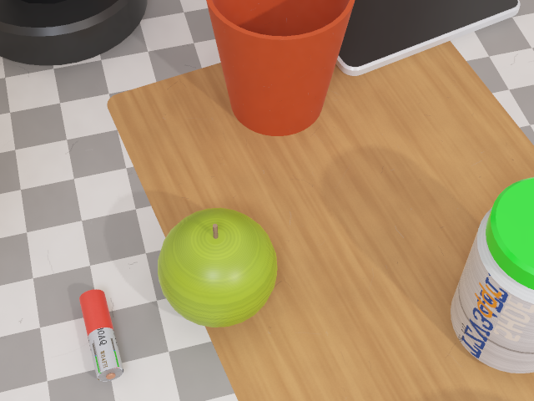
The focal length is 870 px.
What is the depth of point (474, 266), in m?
0.434
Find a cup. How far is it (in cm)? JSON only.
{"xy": [279, 66], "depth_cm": 50.2}
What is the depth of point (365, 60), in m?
0.598
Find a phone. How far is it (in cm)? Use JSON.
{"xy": [411, 28], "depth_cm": 61.7}
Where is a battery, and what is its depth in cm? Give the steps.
Location: (101, 335)
Opposite edges: (89, 290), (111, 379)
Apparent span = sqrt((111 - 89)^2 + (379 - 290)^2) = 92 px
Actual span: about 5.2 cm
Distance from the camera = focal length * actual span / apparent span = 870 * 5.2 / 92 = 49.2 cm
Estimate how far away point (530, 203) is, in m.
0.418
